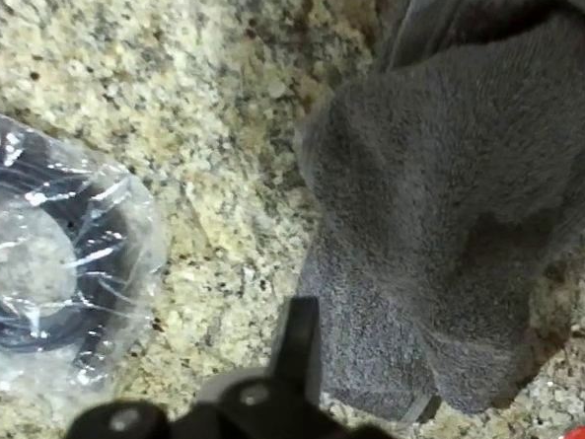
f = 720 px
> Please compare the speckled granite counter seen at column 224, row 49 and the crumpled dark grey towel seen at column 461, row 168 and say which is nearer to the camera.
the crumpled dark grey towel
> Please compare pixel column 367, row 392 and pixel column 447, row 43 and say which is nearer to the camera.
pixel column 447, row 43
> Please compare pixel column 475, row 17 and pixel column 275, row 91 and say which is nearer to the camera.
pixel column 475, row 17
